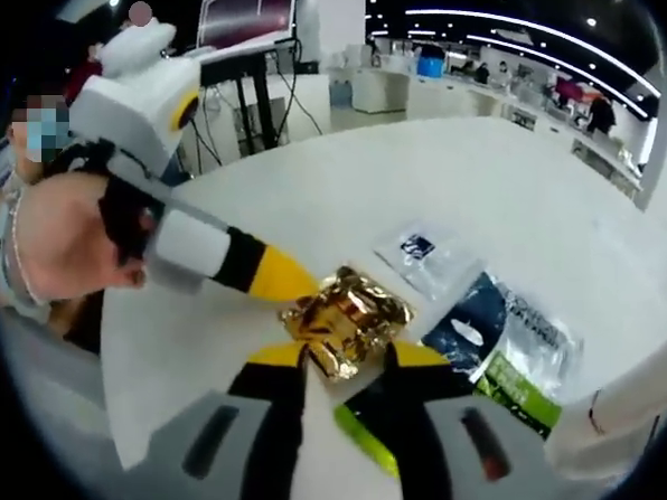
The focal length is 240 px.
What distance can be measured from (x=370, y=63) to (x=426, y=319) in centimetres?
409.9

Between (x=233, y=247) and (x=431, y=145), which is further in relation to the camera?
(x=431, y=145)

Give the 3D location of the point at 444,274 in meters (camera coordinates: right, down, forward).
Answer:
(0.083, 0.019, 0.161)

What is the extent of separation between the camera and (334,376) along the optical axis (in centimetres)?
11.3

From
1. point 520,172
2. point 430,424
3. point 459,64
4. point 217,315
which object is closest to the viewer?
point 430,424

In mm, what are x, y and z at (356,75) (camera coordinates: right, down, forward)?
(324, -2694, 2879)

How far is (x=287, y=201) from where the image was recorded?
236 millimetres

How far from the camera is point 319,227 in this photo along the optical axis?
0.673 ft

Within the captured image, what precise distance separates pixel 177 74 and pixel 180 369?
0.173m

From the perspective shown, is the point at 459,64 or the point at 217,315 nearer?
the point at 217,315

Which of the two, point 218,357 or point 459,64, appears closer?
point 218,357

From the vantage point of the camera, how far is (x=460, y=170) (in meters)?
0.279

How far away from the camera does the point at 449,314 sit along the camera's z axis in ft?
0.442

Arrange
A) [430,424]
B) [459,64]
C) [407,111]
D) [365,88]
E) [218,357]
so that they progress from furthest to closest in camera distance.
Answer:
[459,64] → [365,88] → [407,111] → [218,357] → [430,424]

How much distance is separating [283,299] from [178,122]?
0.377 ft

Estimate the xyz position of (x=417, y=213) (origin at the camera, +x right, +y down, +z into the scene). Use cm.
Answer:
(8.1, -3.5, 21.4)

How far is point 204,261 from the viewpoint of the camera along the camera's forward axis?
8.8 centimetres

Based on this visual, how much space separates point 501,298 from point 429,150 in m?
0.273

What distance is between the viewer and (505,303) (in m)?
0.133

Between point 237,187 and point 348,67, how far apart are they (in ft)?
13.106

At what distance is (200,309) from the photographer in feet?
0.493

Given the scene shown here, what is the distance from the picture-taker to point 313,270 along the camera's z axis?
0.172 m
